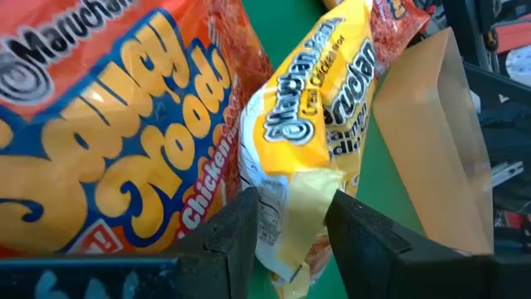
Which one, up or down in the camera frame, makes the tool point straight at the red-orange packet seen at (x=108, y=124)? up
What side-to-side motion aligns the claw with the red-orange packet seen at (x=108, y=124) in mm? 50 to the left
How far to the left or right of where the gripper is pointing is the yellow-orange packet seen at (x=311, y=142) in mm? 6 to the right
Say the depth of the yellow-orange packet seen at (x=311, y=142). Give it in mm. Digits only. 96
